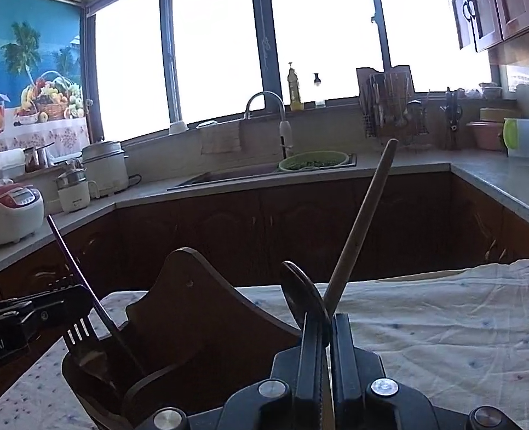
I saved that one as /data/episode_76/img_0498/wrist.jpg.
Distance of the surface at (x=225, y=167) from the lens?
roughly 6ft
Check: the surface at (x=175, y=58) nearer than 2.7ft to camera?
no
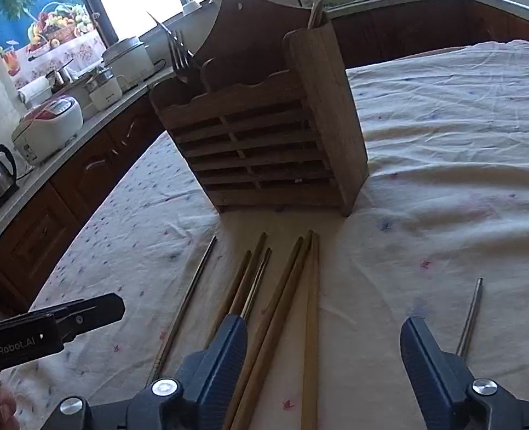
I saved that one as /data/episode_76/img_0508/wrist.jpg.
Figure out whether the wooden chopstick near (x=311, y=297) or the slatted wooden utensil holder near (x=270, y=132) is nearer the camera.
the wooden chopstick
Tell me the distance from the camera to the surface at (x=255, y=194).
roughly 1ft
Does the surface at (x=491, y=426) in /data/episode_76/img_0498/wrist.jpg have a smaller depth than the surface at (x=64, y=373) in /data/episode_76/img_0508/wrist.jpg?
yes
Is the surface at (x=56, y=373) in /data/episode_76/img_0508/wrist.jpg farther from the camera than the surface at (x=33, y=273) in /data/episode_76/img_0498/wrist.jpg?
no
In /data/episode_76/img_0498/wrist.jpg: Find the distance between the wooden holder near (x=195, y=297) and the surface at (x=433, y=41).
roughly 7ft
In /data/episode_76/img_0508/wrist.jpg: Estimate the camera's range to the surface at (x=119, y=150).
roughly 4ft
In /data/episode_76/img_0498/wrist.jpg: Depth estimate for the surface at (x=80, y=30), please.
roughly 7ft
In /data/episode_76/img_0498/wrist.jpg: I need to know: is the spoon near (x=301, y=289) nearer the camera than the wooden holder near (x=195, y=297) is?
yes
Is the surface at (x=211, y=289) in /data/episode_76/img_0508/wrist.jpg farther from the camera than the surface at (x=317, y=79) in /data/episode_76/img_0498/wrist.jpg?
no
